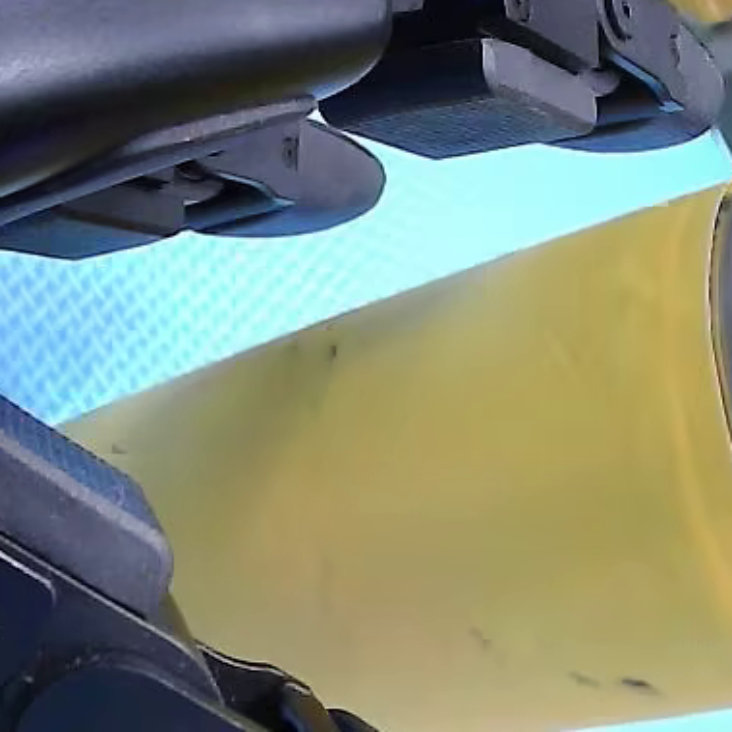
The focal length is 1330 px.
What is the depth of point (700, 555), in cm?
11.6
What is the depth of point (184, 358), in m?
0.240
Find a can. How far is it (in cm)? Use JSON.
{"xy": [591, 479], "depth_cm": 12.0}
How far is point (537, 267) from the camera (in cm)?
13.4
